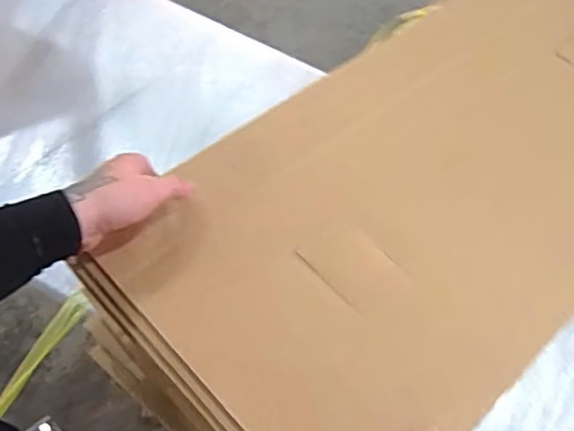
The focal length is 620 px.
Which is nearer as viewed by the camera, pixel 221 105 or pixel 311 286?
pixel 311 286

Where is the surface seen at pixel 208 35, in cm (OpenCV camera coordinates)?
(-12.8, -29.0, 103.1)

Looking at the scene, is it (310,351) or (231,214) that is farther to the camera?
(231,214)

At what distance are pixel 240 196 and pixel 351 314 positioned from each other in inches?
5.94

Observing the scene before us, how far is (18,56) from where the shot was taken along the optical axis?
3.260 feet

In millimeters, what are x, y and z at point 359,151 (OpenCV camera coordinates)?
(74, -65, 643)

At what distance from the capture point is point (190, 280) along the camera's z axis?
53.0 centimetres

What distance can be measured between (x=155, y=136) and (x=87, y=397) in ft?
2.529

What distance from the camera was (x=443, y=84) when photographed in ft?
2.329

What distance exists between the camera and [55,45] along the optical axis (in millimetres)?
1006

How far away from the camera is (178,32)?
1.029 metres

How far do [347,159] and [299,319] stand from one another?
187 mm

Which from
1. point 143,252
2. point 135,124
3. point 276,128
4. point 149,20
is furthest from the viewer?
point 149,20

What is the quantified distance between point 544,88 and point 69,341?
119.9cm

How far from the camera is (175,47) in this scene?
1013mm

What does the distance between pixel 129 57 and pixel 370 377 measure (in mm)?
705

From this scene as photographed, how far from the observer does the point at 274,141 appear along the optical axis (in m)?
0.630

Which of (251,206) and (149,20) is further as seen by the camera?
(149,20)

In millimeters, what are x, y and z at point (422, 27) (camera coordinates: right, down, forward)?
(160, -221, 752)

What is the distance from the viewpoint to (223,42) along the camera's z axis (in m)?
1.033

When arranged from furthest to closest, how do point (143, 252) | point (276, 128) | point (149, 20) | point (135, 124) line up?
point (149, 20)
point (135, 124)
point (276, 128)
point (143, 252)

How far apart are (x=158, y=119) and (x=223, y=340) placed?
52.4 centimetres

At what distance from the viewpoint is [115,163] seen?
1.719 feet
